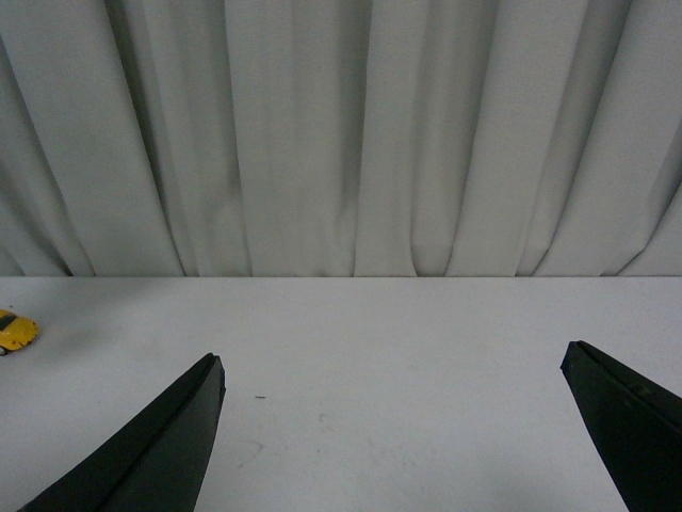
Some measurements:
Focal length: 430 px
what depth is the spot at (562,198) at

53.1 centimeters or so.

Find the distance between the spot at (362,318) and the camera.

53.3 centimeters from the camera.

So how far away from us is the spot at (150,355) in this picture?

47.9 centimeters.

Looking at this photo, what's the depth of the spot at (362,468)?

35.9 centimeters from the camera.

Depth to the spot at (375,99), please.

Looks like 43.8 centimeters.

